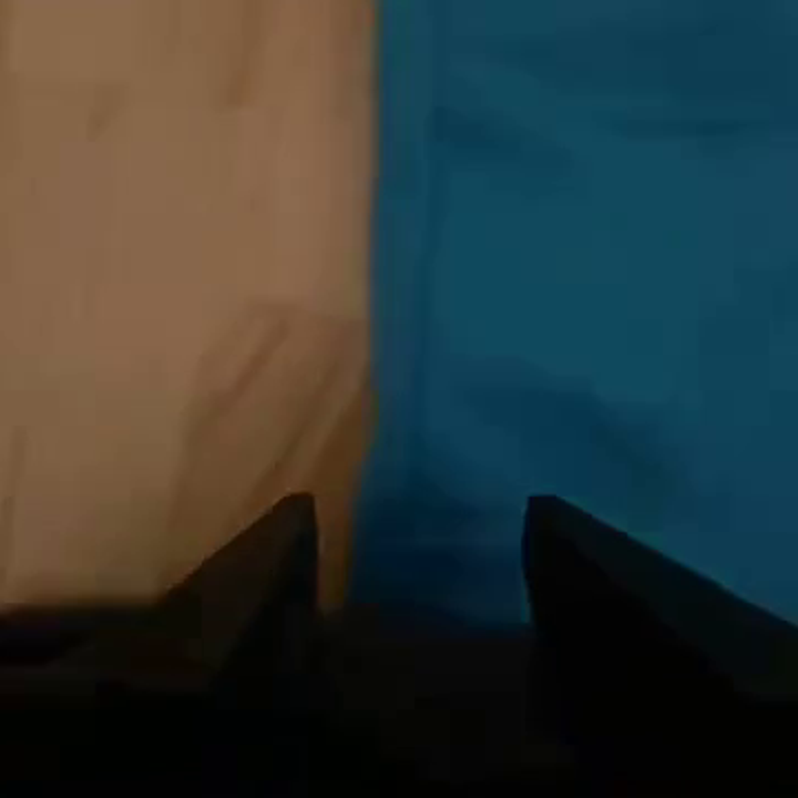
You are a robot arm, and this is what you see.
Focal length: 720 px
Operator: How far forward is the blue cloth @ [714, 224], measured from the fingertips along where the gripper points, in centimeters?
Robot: About 2.8 centimeters.
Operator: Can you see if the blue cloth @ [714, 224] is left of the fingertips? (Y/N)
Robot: N.
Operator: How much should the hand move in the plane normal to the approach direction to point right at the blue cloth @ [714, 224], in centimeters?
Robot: Right 5.2 centimeters and up 4.1 centimeters.
